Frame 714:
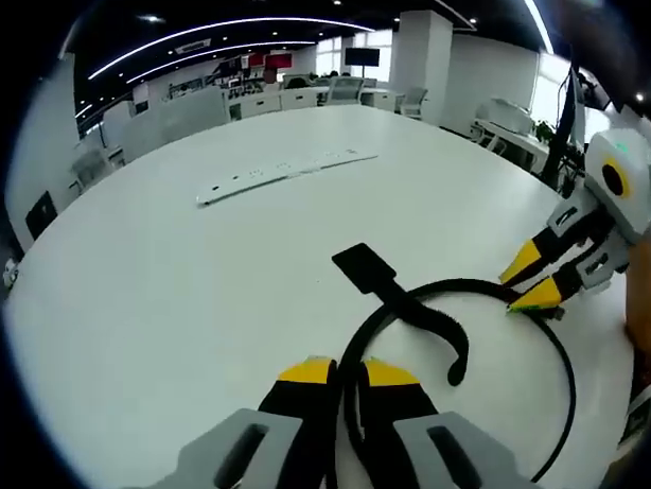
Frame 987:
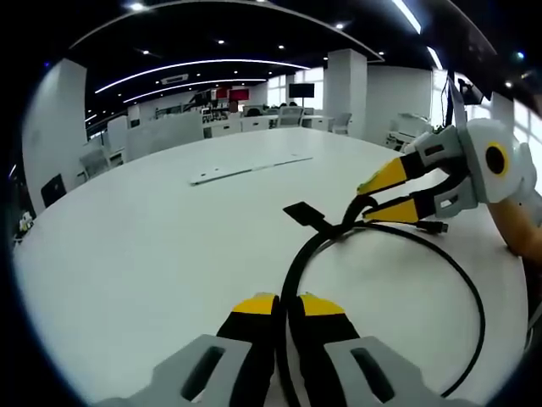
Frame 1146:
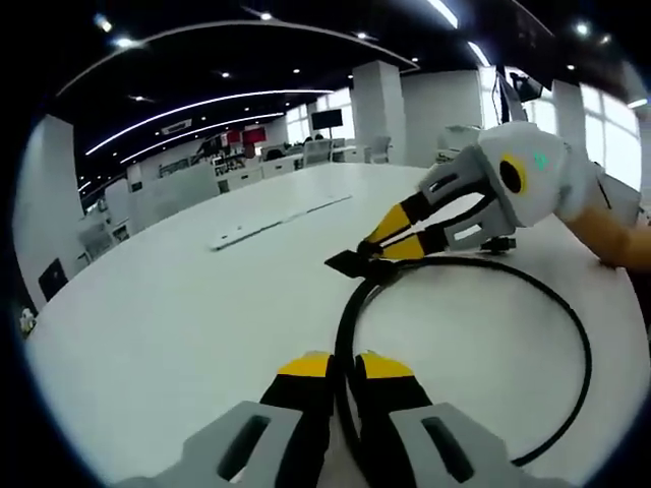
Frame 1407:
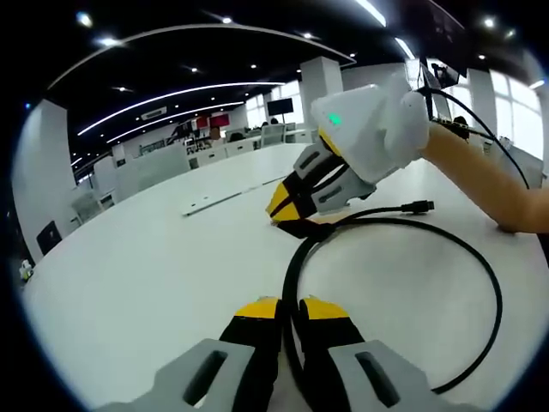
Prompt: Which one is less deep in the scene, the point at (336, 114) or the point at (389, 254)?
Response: the point at (336, 114)

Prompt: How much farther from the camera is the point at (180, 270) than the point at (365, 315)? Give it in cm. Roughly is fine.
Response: 7 cm

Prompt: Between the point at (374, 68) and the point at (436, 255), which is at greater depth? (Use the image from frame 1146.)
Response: the point at (374, 68)

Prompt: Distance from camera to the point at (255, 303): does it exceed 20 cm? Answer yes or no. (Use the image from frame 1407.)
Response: no

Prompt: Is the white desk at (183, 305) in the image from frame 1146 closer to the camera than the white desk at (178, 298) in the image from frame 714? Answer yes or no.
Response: no

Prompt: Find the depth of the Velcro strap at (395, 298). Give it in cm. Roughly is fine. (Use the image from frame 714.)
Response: 15 cm

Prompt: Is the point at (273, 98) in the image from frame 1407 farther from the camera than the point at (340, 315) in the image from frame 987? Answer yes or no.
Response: yes

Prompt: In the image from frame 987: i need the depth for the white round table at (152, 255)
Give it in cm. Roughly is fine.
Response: 15 cm

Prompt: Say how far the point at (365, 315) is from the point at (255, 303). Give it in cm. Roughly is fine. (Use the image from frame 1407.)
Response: 8 cm

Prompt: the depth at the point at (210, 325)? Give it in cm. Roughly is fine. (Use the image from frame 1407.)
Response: 11 cm

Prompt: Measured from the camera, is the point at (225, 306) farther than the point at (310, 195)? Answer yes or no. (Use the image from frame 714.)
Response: no

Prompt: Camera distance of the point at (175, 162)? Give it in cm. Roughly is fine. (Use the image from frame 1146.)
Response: 483 cm

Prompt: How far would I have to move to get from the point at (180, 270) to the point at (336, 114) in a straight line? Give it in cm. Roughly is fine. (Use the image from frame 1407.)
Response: 21 cm

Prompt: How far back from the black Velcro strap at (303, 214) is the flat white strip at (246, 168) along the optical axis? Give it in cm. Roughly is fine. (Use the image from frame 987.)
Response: 15 cm

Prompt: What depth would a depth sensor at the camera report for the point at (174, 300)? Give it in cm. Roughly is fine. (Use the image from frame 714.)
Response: 15 cm

